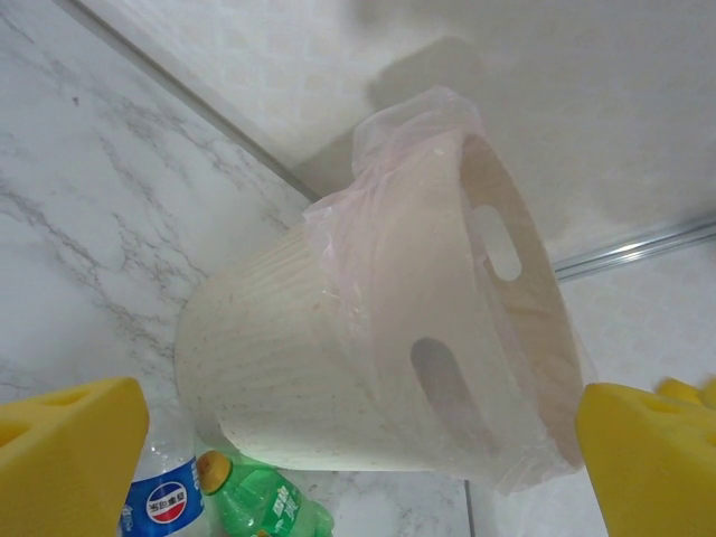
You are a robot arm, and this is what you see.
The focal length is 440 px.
Is it the blue-label bottle at pixel (166, 506) or the point at (376, 254) that's closer to the camera?
the point at (376, 254)
The green bottle at pixel (263, 503): more than 76 centimeters from the lens or not? (yes/no)
no
Please report the distance between the lens and the point at (180, 187). In centimetres, please.
~47.1 centimeters
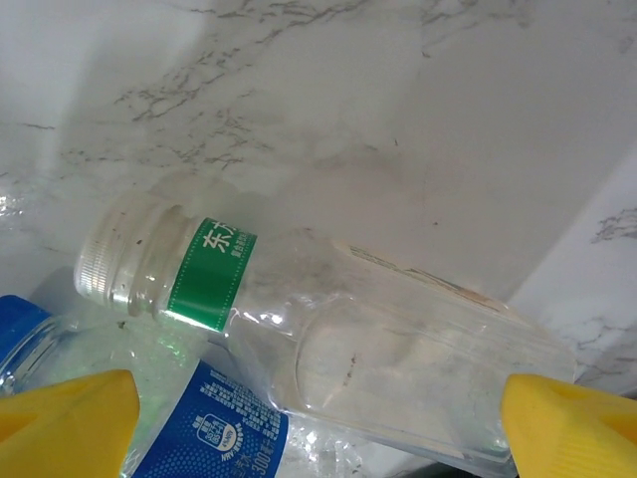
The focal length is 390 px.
Is it the adjoining blue label at pixel (204, 433) or the point at (478, 140) that's closer to the camera?
the adjoining blue label at pixel (204, 433)
The point at (300, 436): more than 10 centimeters from the lens or not? (yes/no)
yes
Please report the distance between the lens and the point at (97, 387). In centimetres, please.
~8.0 centimeters
